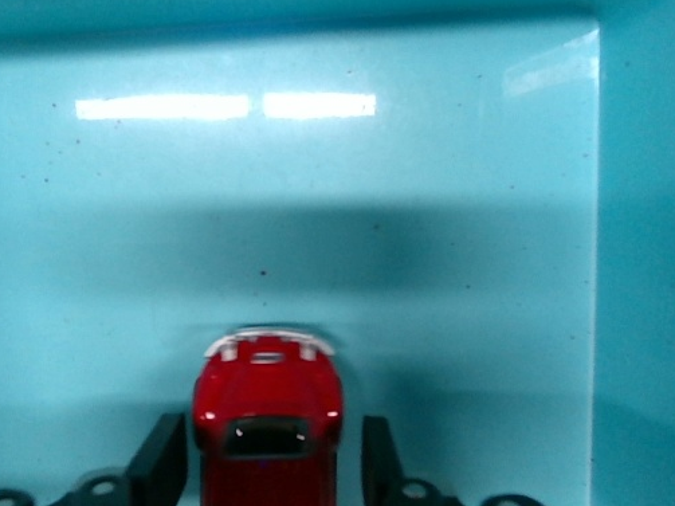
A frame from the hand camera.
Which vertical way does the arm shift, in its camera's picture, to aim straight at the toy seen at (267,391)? up
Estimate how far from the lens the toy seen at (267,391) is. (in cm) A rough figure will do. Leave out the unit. 15
